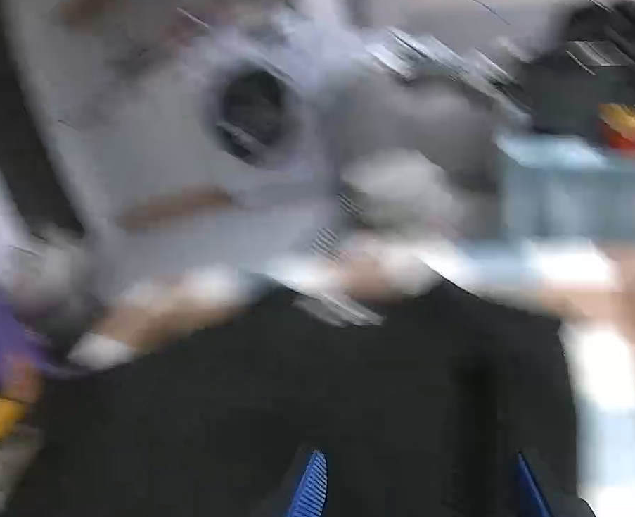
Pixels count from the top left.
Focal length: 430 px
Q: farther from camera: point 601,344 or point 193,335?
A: Point 193,335 is the farther one.
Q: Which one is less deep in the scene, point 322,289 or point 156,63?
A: I'd say point 322,289.
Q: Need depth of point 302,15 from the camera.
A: About 209.5 centimeters.
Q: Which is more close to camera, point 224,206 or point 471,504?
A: Pretty sure it's point 471,504.
